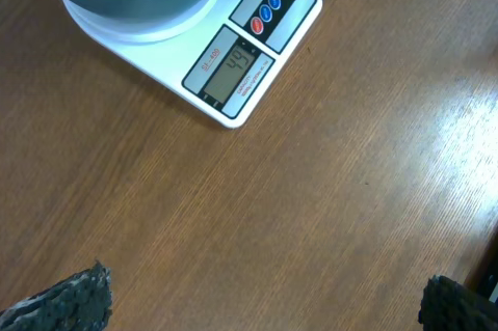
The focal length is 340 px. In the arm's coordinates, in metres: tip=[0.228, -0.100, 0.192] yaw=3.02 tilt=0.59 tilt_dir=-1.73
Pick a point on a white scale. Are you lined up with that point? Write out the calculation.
White scale: at (216, 58)
Where the gripper would land: (264, 241)
Gap right in the picture ≈ -0.044 m
Gap up in the picture ≈ 0.159 m
Picture right, in the arm's axes = (cos(yaw), sin(yaw)) = (cos(3.02), sin(3.02)) = (-0.993, 0.121)
Picture up, in the arm's axes = (-sin(yaw), cos(yaw)) = (-0.121, -0.993)
Move = gap right × picture right + gap up × picture up = -0.044 × (-0.993, 0.121) + 0.159 × (-0.121, -0.993) = (0.024, -0.163) m
New position = tip + move = (0.228, -0.100) + (0.024, -0.163) = (0.252, -0.263) m
Distance to move = √(0.024² + (-0.163)²) = 0.165 m
Lined up (within 0.02 m)? 0.165 ≥ 0.02, so no
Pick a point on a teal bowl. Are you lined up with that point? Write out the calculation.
Teal bowl: at (161, 3)
Where the gripper would land: (264, 241)
Gap right in the picture ≈ -0.076 m
Gap up in the picture ≈ 0.172 m
Picture right, in the arm's axes = (cos(yaw), sin(yaw)) = (cos(3.02), sin(3.02)) = (-0.993, 0.121)
Picture up, in the arm's axes = (-sin(yaw), cos(yaw)) = (-0.121, -0.993)
Move = gap right × picture right + gap up × picture up = -0.076 × (-0.993, 0.121) + 0.172 × (-0.121, -0.993) = (0.055, -0.180) m
New position = tip + move = (0.228, -0.100) + (0.055, -0.180) = (0.283, -0.280) m
Distance to move = √(0.055² + (-0.180)²) = 0.188 m
Lined up (within 0.02 m)? 0.188 ≥ 0.02, so no
